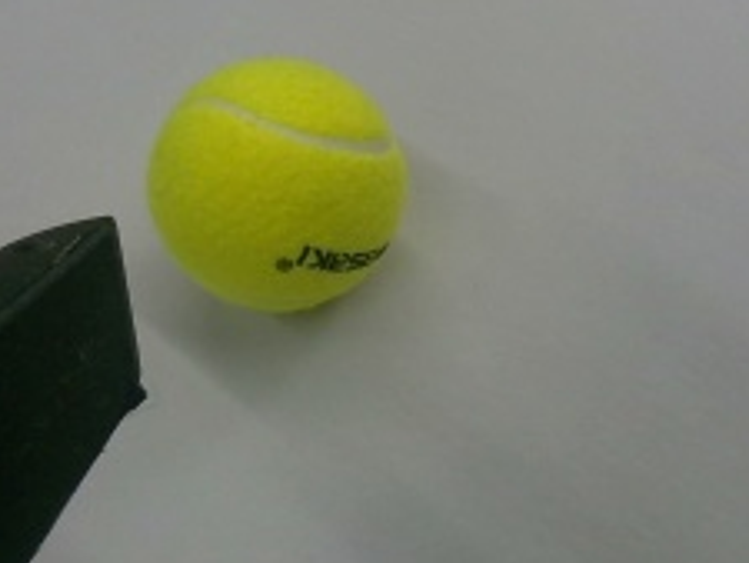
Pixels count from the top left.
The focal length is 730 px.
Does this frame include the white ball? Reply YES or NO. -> NO
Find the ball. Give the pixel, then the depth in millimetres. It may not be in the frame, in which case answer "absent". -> (277, 184), 166 millimeters
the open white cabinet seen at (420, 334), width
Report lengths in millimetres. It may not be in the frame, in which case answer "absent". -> absent
